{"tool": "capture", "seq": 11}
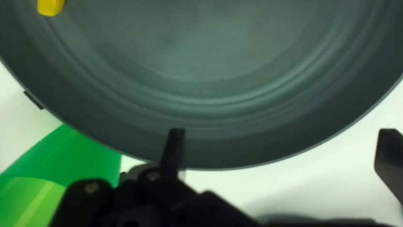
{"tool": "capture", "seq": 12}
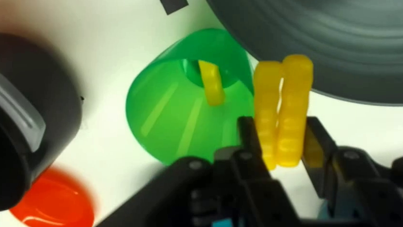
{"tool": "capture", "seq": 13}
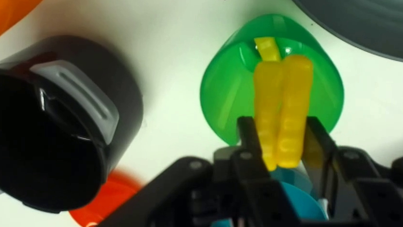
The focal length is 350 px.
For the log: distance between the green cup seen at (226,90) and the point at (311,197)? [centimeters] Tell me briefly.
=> They're about 14.3 cm apart.
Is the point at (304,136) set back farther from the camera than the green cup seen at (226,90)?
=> No
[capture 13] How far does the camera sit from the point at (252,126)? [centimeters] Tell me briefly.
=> Somewhere near 15.4 cm.
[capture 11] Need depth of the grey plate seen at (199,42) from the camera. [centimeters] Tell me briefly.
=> Depth: 22.8 cm.
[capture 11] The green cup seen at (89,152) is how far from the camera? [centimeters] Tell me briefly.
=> The depth is 24.5 cm.
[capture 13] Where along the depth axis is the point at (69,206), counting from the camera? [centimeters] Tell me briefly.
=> 26.7 cm or so.
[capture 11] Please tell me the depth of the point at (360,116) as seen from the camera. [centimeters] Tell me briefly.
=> Estimated at 19.7 cm.
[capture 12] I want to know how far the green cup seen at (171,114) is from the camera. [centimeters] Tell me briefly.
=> Its depth is about 24.6 cm.
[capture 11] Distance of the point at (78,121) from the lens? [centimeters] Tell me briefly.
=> 24.1 cm or so.
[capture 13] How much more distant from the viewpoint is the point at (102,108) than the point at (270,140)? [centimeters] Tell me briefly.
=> It's 5.0 cm farther away.
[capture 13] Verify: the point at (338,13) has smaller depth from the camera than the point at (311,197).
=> Yes
